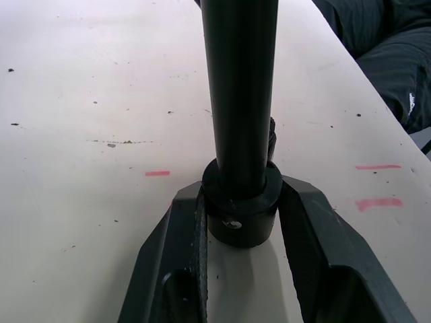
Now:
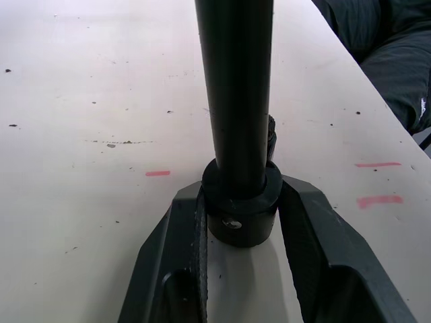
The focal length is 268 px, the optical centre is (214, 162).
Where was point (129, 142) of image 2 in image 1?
[129, 142]
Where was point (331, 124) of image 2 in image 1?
[331, 126]
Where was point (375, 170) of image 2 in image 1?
[374, 173]
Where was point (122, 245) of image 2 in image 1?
[121, 244]
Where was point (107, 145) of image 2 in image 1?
[107, 144]
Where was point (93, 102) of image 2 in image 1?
[95, 102]
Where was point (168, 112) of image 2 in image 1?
[169, 112]
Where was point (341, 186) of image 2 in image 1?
[340, 188]
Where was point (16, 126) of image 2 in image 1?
[18, 124]
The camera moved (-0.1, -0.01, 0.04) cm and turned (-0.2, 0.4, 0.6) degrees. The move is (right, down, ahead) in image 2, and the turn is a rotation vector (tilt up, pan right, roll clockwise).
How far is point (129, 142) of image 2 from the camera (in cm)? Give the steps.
Same point in image 1: (129, 142)
Lens distortion: small
Corrected for the turn = (129, 142) rotated by (0.2, -0.4, -0.6) degrees = (127, 142)
Disparity in x = 127 - 129 = -2 px, too small to triangulate
Depth ≈ 13.4 cm
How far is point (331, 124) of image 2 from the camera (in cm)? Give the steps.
Same point in image 1: (331, 126)
Lens distortion: small
Corrected for the turn = (331, 126) rotated by (0.2, -0.4, -0.6) degrees = (328, 124)
Disparity in x = 328 - 331 = -3 px, too small to triangulate
Depth ≈ 14.5 cm
